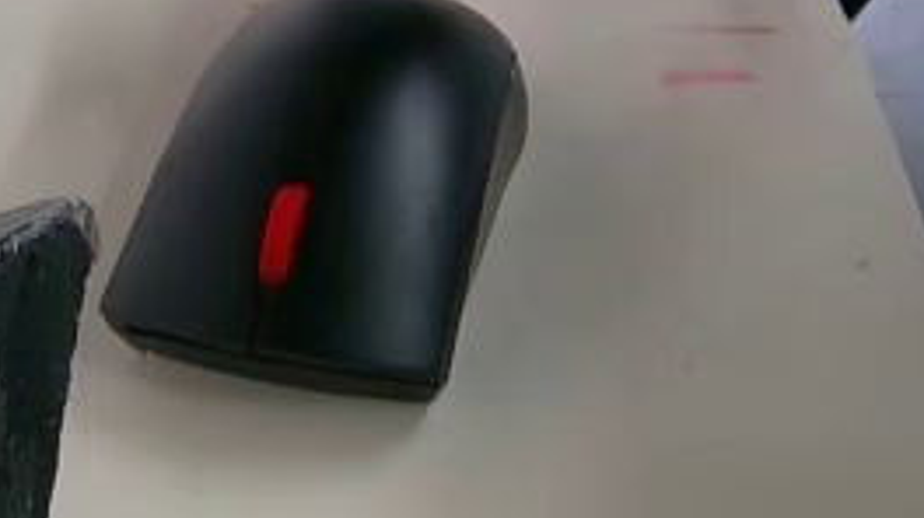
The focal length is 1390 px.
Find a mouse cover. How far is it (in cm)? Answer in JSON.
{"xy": [362, 103], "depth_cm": 24.0}
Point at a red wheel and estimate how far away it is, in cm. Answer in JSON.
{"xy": [281, 229], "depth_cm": 22.2}
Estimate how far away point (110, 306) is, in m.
0.227
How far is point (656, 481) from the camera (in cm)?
21.6
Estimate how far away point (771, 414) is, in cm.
22.7
